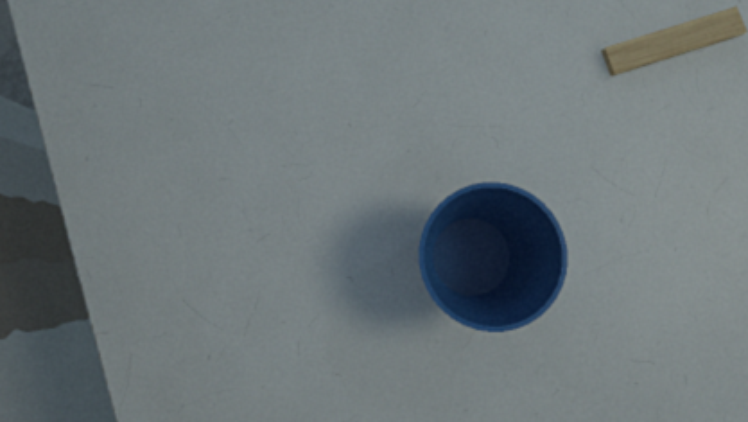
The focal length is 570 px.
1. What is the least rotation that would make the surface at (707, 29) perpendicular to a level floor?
90 degrees.
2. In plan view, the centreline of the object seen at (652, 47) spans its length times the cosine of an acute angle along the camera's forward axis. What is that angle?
72 degrees.
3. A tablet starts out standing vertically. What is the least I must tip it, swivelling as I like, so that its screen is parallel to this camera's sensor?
85 degrees.
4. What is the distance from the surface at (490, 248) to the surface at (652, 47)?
18.7 cm.
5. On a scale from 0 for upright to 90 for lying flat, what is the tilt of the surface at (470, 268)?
90 degrees.
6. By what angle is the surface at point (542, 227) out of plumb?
10 degrees.
